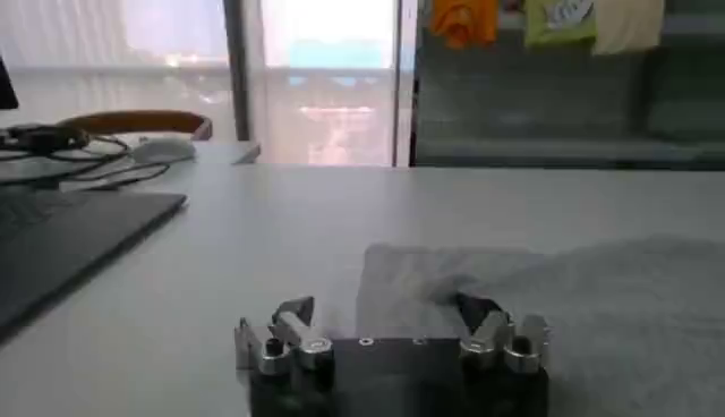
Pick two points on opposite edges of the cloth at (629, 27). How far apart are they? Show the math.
True span ≈ 18.8 cm
Edge pixels: (596, 27), (662, 27)
Span in pixels = 662 − 596 = 66 px
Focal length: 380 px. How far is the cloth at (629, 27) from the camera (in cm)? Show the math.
Distance from the camera = focal length × true span ÷ span in pixels = 380 × 18.8 ÷ 66 = 108.2 cm
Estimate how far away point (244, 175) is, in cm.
56.5
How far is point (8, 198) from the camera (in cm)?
40.9
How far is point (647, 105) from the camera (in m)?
1.400
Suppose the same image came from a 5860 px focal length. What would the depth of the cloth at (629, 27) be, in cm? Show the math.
Distance from the camera = focal length × true span ÷ span in pixels = 5860 × 18.8 ÷ 66 = 1669.2 cm
